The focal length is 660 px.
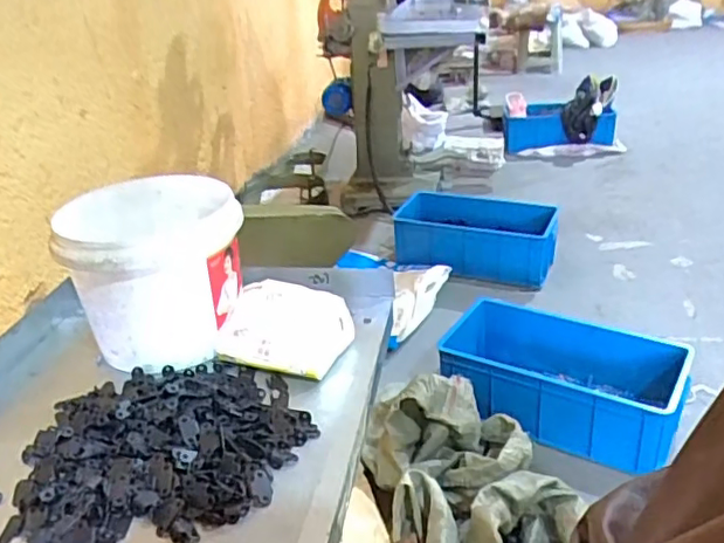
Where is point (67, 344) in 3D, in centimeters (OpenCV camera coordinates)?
(-34.0, 8.4, 75.8)

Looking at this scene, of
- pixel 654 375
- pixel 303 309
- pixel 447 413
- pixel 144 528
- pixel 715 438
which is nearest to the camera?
pixel 715 438

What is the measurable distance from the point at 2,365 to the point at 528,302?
2.052 metres

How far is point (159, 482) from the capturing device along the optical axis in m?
0.530

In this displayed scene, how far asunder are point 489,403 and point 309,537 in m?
1.235

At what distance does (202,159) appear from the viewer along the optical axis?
282.1 centimetres

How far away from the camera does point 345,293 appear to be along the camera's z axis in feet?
2.641

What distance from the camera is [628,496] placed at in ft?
1.169

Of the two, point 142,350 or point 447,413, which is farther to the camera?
point 447,413

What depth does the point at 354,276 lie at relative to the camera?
32.18 inches

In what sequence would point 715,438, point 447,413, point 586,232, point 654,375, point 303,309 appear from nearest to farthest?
1. point 715,438
2. point 303,309
3. point 447,413
4. point 654,375
5. point 586,232

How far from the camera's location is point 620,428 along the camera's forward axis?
1.571 meters

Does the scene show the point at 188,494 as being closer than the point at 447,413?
Yes

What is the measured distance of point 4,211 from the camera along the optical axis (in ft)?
5.654

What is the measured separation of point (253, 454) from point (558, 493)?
1.003 metres

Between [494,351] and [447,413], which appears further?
[494,351]

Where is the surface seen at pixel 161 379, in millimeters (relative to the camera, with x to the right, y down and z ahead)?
(-203, 110, 667)

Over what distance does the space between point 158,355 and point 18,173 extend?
4.501 ft

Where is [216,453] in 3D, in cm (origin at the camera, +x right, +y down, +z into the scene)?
(-12.1, 15.2, 54.8)

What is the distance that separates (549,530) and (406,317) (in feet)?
3.079

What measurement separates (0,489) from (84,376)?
163 mm

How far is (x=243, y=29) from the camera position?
9.106 feet

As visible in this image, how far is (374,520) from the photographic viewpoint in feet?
4.578
